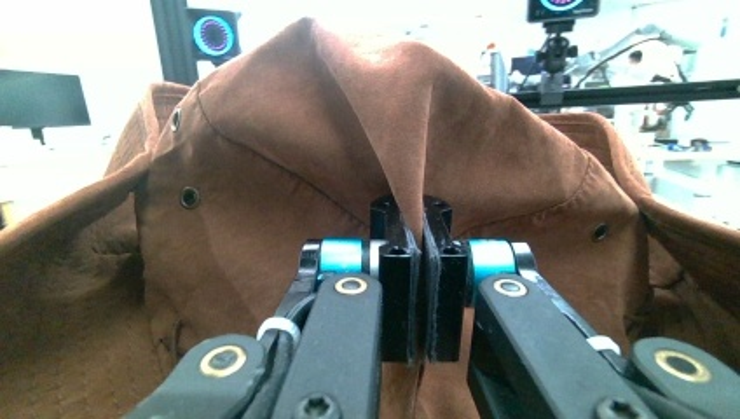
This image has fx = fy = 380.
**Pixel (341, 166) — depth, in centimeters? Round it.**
About 14 cm

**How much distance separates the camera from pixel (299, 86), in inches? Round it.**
About 5 in

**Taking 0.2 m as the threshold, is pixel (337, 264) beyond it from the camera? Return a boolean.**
False

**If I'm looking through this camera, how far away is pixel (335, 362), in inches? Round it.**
About 2 in

